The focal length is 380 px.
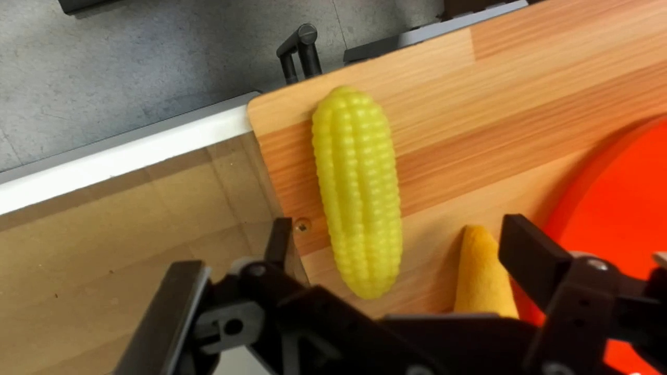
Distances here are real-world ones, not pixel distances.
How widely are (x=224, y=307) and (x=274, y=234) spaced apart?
0.107 ft

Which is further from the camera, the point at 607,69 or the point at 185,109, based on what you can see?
the point at 185,109

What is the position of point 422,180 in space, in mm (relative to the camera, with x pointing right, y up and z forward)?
(47, 4, 205)

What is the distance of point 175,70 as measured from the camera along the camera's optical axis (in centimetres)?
68.5

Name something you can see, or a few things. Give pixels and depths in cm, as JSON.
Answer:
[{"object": "ribbed corn cob", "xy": [360, 192], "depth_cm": 17.8}]

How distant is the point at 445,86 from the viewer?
195mm

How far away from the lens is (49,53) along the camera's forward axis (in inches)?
25.42

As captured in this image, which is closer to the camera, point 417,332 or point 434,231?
point 417,332

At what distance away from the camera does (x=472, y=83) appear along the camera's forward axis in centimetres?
19.7

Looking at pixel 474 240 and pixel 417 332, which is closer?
pixel 417 332

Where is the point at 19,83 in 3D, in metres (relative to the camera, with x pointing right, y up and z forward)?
(-0.533, 0.179, 0.649)

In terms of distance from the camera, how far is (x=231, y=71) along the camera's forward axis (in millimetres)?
702

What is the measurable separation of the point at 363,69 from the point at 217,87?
0.58 meters

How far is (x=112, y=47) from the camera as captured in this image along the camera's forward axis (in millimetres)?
660

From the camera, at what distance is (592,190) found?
208 millimetres

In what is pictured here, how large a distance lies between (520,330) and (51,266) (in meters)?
0.27

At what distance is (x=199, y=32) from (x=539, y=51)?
62.4 cm

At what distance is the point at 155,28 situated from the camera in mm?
663
